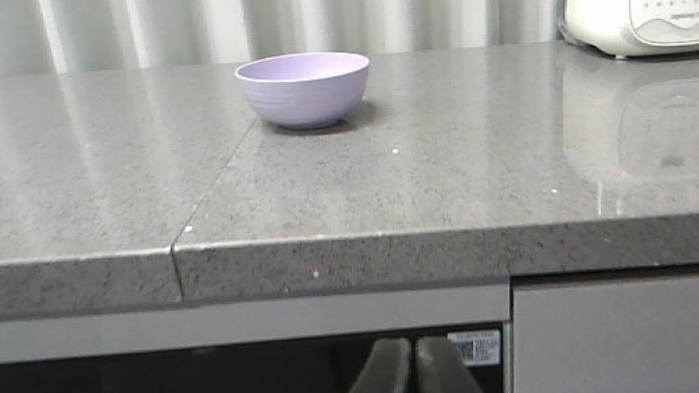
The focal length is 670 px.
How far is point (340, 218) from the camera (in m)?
0.462
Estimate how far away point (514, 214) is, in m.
0.452
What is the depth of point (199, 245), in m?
0.436
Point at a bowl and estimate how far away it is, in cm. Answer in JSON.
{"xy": [297, 90], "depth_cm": 60.9}
